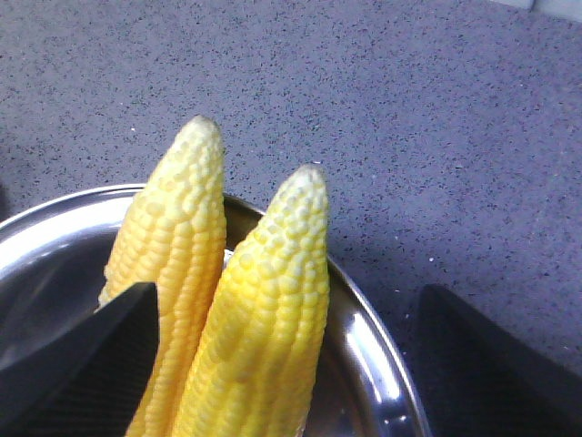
From where the picture was taken, the corn at (251, 375) is about 5.9 inches away.
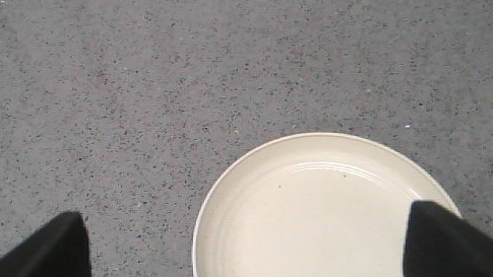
From where the picture was taken, the white plate at (301, 230) is about 15.1 inches away.
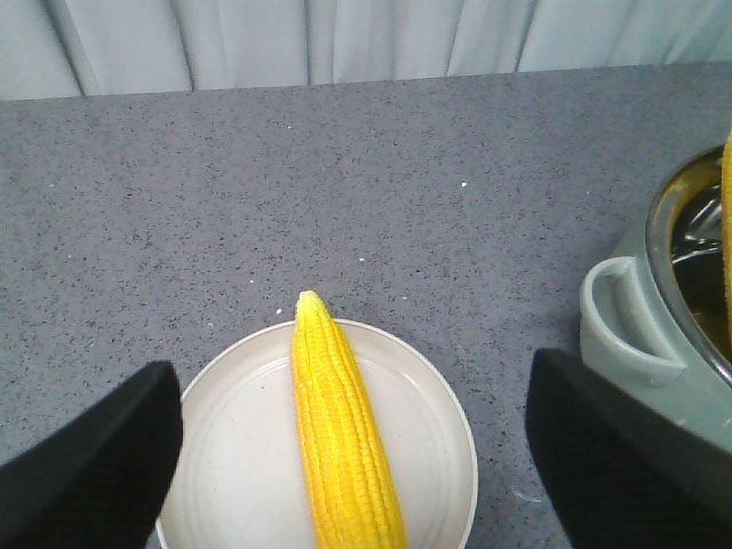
From where the picture was taken, the corn at (355, 502) is about 12.2 inches away.
